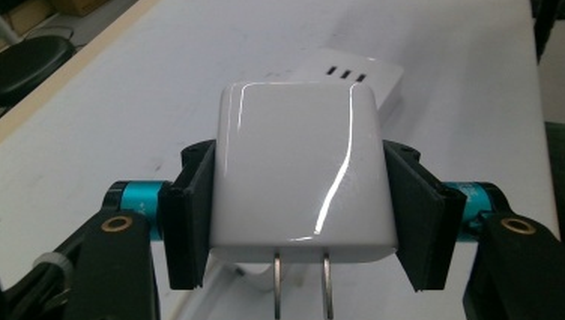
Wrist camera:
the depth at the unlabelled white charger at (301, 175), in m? 0.094
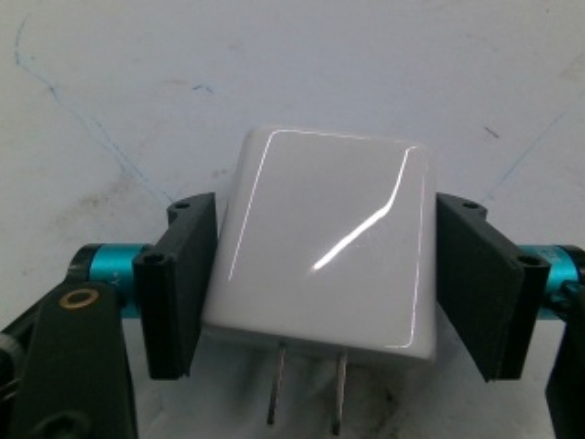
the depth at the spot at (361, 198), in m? 0.082
